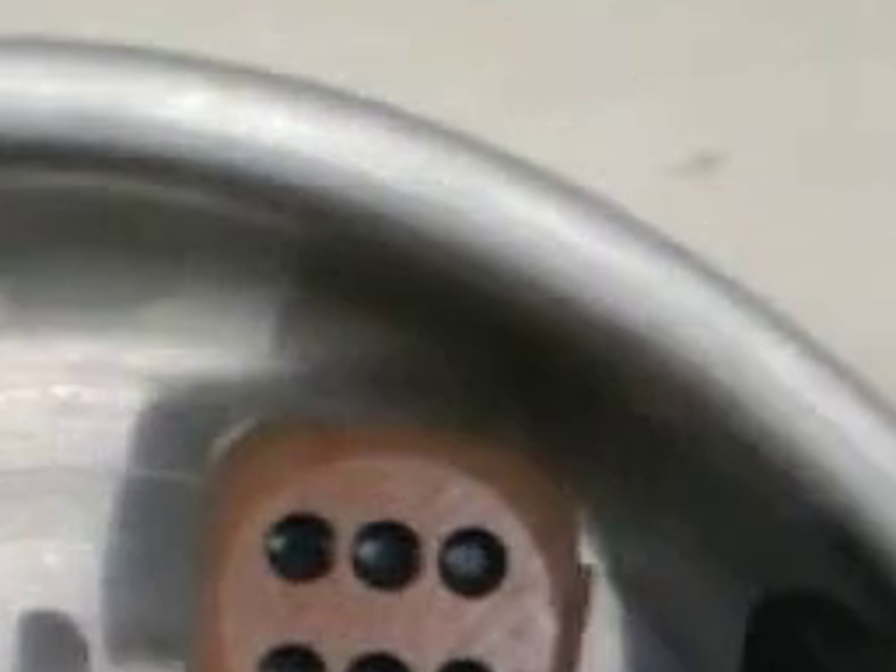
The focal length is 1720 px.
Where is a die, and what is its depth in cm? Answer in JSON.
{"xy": [393, 568], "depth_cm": 13.2}
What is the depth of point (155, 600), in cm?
15.7
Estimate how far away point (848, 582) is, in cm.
11.9
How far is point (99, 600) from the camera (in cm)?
15.8
